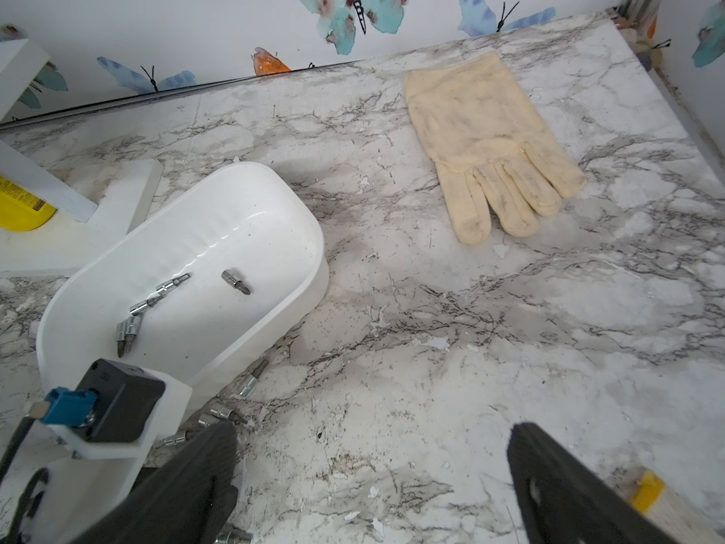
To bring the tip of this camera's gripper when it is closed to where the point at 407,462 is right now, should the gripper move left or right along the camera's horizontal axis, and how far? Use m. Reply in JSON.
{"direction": "right", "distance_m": 0.034}

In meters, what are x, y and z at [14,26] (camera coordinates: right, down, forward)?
(-0.485, -0.318, 0.424)

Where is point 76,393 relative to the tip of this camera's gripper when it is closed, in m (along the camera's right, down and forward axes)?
(-0.154, 0.010, 0.068)

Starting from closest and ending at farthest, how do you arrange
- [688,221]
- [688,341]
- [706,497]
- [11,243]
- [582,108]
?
[706,497] < [688,341] < [688,221] < [582,108] < [11,243]

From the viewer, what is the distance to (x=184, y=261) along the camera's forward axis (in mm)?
339

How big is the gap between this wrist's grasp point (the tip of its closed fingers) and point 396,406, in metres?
0.171

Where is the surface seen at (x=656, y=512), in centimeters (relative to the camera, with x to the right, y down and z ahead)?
(18.7, 14.2, 19.3)

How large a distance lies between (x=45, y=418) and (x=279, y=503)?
164 millimetres

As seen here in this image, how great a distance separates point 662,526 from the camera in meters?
0.191

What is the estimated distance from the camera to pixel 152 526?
0.065 metres

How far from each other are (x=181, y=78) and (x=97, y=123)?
146 mm

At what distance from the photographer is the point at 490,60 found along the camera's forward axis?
15.09 inches

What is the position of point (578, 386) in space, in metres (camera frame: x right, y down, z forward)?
(0.171, 0.084, 0.241)

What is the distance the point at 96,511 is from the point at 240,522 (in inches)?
4.24

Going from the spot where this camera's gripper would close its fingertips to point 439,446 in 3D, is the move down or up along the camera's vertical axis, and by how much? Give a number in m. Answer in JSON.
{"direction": "down", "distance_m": 0.078}

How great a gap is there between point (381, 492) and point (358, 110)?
396 mm

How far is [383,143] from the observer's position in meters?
0.374

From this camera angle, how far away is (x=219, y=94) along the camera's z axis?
18.31 inches

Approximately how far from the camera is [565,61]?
0.378 m

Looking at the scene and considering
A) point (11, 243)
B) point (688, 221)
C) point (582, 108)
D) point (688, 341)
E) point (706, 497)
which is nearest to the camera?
point (706, 497)

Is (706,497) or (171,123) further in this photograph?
(171,123)

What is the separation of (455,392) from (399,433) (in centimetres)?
5.5

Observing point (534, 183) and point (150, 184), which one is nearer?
point (534, 183)

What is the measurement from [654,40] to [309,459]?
25.10 inches

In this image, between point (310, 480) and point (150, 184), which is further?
point (150, 184)

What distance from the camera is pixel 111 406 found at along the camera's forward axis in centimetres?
16.4

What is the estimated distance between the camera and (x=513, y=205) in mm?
298
